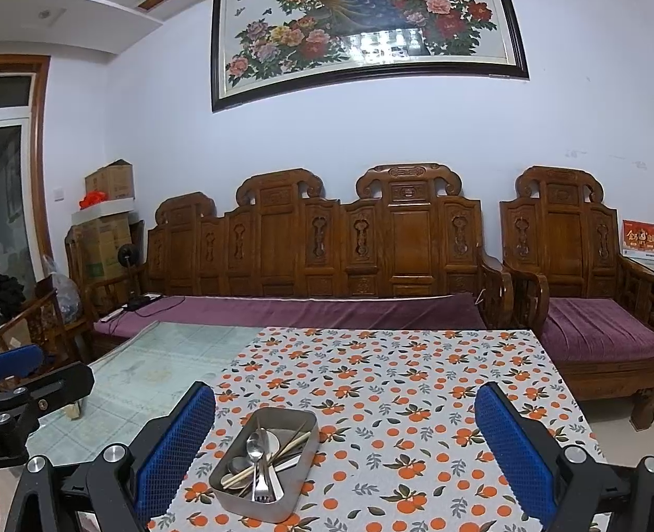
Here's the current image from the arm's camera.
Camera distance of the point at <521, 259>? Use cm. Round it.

The camera is 136cm from the point at <521, 259>.

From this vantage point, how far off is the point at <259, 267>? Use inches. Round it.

It's 69in away.

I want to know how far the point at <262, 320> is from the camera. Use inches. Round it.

Maybe 54in.

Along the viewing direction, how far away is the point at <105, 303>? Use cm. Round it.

Approximately 165cm.

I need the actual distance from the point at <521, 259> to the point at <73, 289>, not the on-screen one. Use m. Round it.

Approximately 2.59m.

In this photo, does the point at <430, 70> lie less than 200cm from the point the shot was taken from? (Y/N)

Y

